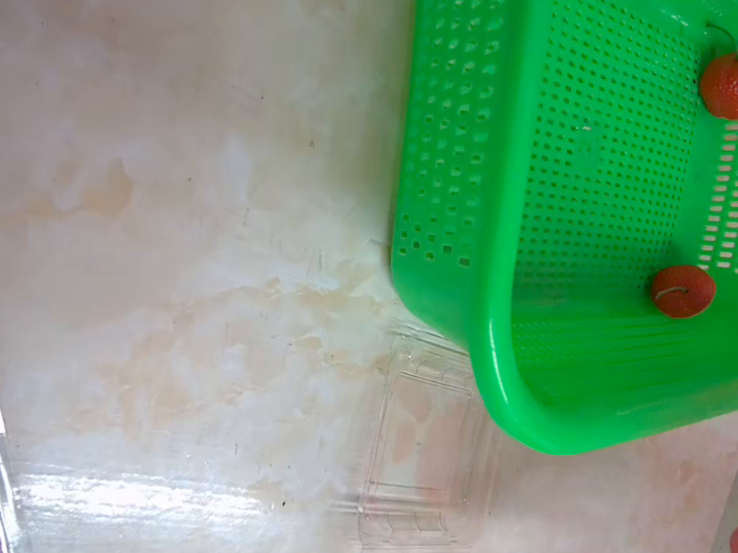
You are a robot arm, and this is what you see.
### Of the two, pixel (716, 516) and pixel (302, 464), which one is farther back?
Pixel (716, 516)

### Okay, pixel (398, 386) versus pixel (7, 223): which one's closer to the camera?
Pixel (7, 223)

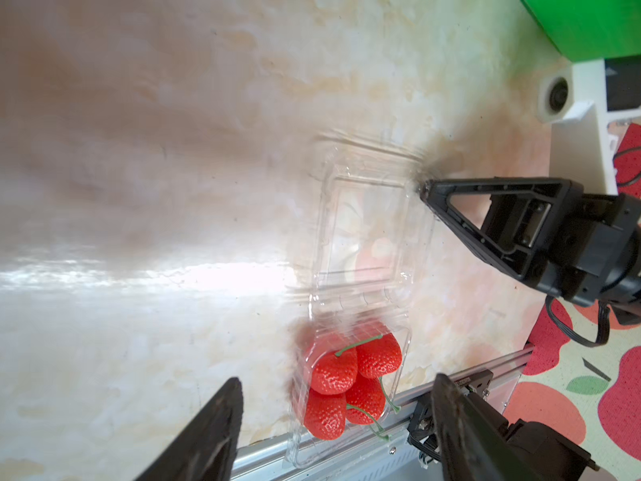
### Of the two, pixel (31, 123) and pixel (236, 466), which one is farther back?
Pixel (236, 466)

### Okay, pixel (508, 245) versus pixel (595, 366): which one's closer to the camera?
Pixel (508, 245)

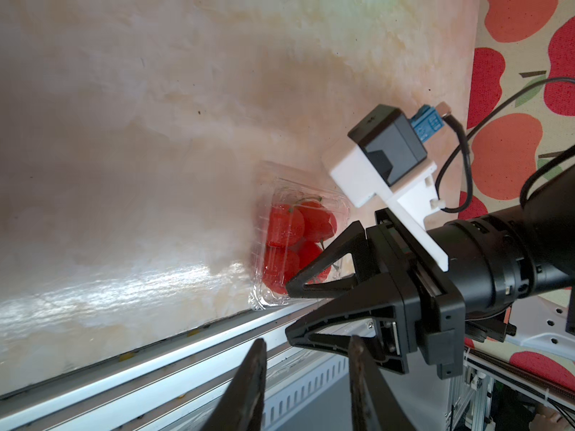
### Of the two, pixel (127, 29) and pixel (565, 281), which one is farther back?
Pixel (127, 29)

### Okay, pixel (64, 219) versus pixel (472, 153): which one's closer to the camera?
Pixel (64, 219)

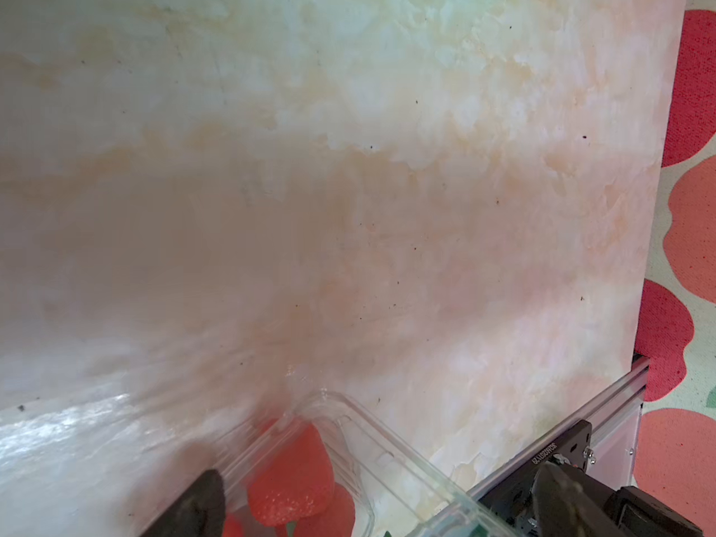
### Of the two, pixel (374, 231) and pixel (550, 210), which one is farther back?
Pixel (550, 210)

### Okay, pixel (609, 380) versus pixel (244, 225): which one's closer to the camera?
Pixel (244, 225)

